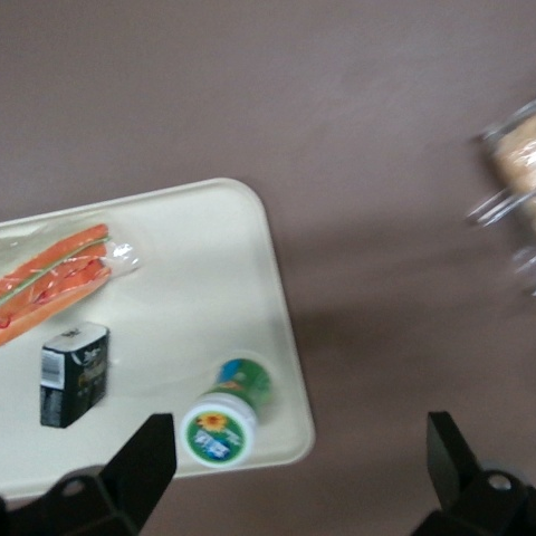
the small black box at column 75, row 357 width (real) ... 5.6 cm.
